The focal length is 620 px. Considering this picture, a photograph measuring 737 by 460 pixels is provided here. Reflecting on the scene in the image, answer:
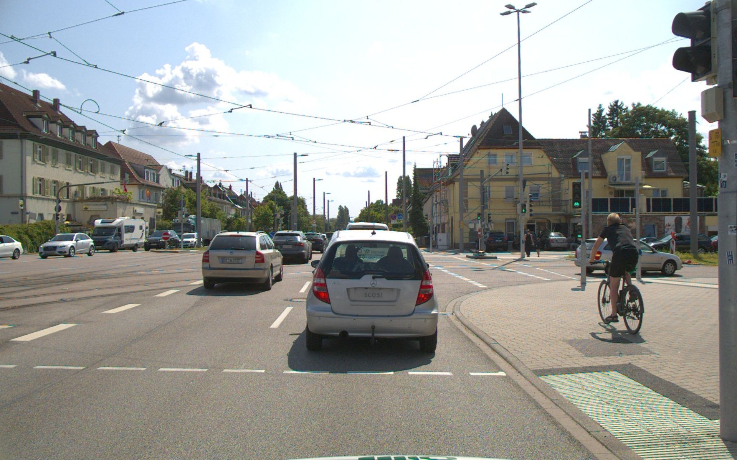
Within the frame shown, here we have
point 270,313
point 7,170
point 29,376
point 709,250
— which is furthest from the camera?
point 7,170

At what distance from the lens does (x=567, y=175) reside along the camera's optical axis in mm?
57008

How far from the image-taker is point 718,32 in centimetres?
480

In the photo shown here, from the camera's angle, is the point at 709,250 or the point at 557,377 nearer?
the point at 557,377

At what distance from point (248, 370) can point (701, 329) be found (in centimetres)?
675

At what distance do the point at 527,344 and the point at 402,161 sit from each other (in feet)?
179

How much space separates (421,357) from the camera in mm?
7866

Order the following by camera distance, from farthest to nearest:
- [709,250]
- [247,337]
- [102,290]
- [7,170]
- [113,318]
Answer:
1. [7,170]
2. [709,250]
3. [102,290]
4. [113,318]
5. [247,337]

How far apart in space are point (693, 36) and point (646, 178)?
57.3m

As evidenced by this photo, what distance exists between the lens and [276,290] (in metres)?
16.0

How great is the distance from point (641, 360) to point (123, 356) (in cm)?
627

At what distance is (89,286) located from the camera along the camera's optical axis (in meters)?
17.0

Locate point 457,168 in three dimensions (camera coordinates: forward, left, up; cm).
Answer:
(6127, -824, 541)

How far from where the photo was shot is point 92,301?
1333cm

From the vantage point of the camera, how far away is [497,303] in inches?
552

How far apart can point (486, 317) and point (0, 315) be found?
8748 mm

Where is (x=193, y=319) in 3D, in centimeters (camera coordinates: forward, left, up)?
(1086, 318, -155)

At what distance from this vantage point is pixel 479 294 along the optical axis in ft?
53.1

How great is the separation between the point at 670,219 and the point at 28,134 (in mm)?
56691

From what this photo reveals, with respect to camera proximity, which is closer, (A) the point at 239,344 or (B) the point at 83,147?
(A) the point at 239,344

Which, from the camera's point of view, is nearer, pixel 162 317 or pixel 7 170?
pixel 162 317

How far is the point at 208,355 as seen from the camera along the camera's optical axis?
25.4 ft

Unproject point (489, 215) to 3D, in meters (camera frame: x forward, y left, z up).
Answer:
(57.12, -10.57, 0.92)
